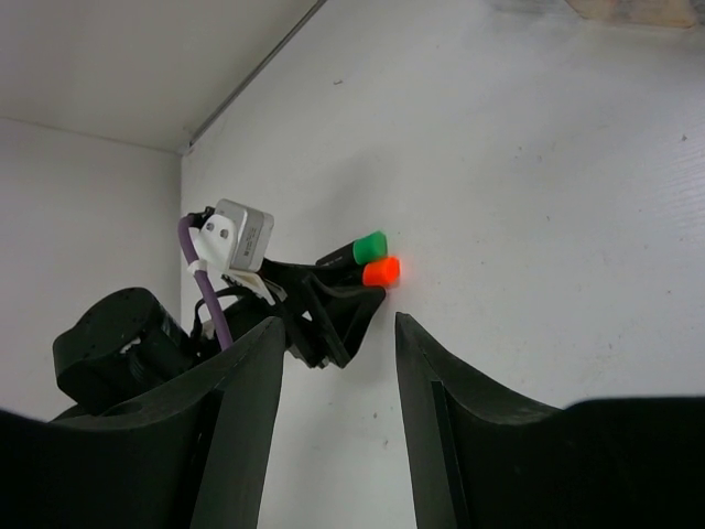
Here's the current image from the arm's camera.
8 inches — is pixel (415, 148) closer than that to the camera? (Y/N)
=> N
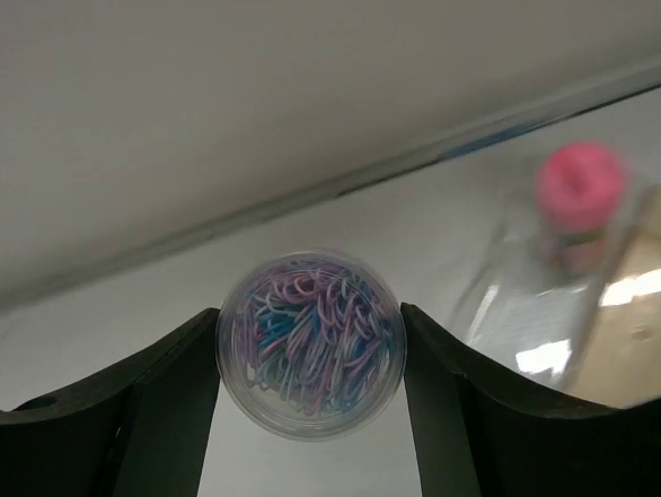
7 inches — is pixel (389, 312) closer than that to the camera? (Y/N)
=> Y
